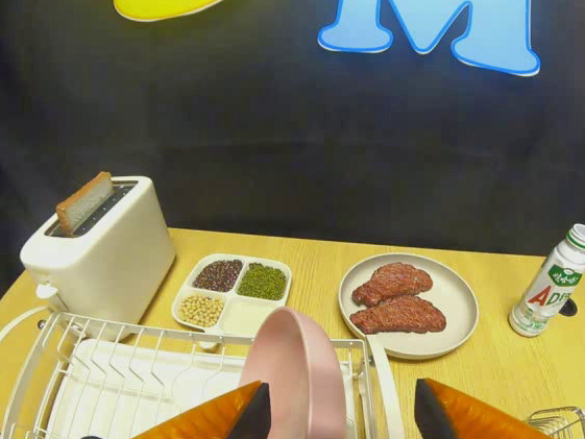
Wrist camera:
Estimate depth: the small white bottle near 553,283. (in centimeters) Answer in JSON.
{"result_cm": 32.4}
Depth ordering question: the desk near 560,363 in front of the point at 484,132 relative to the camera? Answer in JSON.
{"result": true}
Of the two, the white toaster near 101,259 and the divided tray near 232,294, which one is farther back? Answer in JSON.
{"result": "divided tray"}
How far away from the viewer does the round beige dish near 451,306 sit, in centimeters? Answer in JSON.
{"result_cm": 44.1}
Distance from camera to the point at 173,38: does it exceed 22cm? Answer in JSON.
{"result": true}
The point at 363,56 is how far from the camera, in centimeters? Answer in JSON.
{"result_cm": 45.4}
